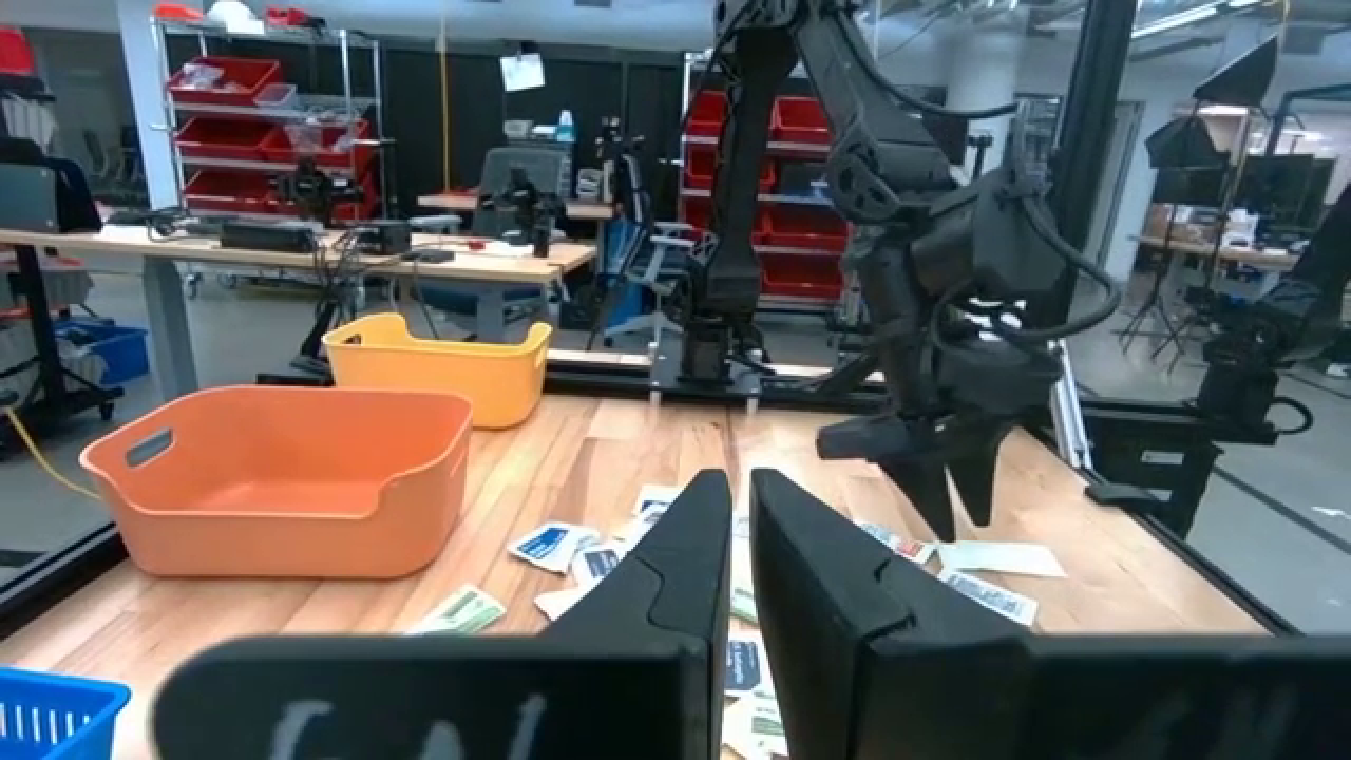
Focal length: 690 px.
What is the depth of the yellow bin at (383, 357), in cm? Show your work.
Real span: about 19.4 cm
Edge pixels: (330, 363), (543, 378)
Span in the image = sqrt((543 - 330)^2 + (378 - 363)^2) = 214 px
Distance from the camera = focal length * real span / span in the image = 690 * 19.4 / 214 = 62.6 cm
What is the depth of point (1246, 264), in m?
4.57
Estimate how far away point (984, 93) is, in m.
4.16
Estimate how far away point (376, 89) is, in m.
4.48
